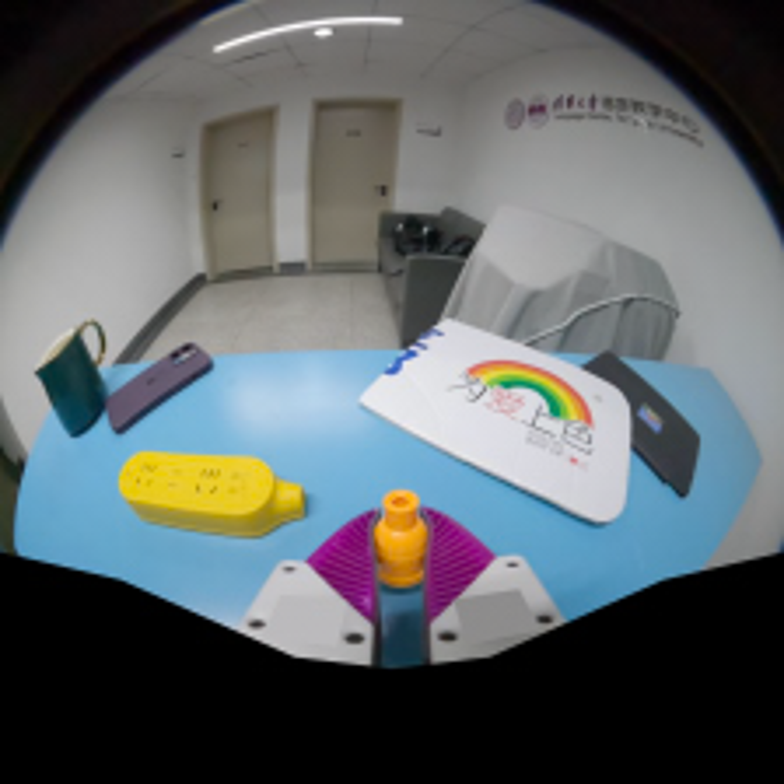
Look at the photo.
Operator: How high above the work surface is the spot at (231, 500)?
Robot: 0.033 m.
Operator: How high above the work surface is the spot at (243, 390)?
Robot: 0.000 m.
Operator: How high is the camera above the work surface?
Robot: 0.212 m.
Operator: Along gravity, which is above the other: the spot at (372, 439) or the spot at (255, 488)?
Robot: The spot at (255, 488).
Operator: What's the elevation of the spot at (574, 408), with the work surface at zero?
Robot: 0.018 m.
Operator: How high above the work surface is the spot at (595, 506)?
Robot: 0.015 m.
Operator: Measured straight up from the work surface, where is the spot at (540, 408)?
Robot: 0.015 m.
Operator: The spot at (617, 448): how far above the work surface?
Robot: 0.020 m.
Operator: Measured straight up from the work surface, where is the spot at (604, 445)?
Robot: 0.019 m.
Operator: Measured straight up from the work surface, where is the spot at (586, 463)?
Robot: 0.017 m.
